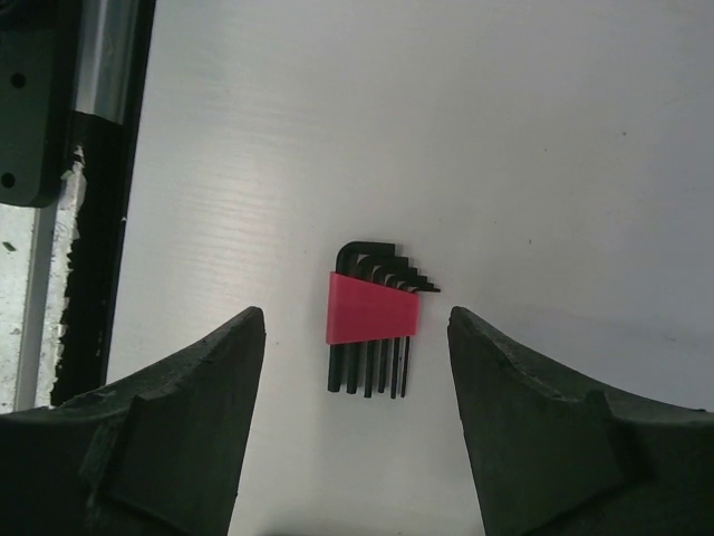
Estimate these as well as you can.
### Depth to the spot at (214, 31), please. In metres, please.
0.17 metres

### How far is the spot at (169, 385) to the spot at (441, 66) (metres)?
0.15 metres

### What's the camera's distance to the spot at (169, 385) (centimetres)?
8 centimetres

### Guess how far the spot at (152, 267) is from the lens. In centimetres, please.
18 centimetres

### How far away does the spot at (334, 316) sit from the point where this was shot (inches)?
7 inches

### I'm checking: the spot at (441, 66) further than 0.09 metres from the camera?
Yes

